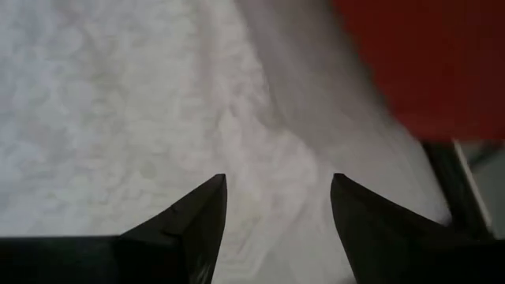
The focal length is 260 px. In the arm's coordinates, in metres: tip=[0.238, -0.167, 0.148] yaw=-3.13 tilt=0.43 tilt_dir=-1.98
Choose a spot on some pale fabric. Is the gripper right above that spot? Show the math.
Pale fabric: pixel (143, 110)
Spot straight below the gripper: (237, 166)
Offset right in the image ≈ -0.090 m
Offset up in the image ≈ 0.053 m
Image right, in the arm's axes = (cos(yaw), sin(yaw)) = (cos(-3.13), sin(-3.13)) = (-1.000, -0.012)
Image up, in the arm's axes = (-sin(yaw), cos(yaw)) = (0.012, -1.000)
Move = offset right * image right + offset up * image up = -0.090 * (-1.000, -0.012) + 0.053 * (0.012, -1.000) = (0.091, -0.052) m
Target = tip + move = (0.238, -0.167) + (0.091, -0.052) = (0.329, -0.219) m
Distance to move = sqrt(0.091^2 + (-0.052)^2) = 0.105 m
Lined up (within 0.02 m)? 0.105 >= 0.02, so no
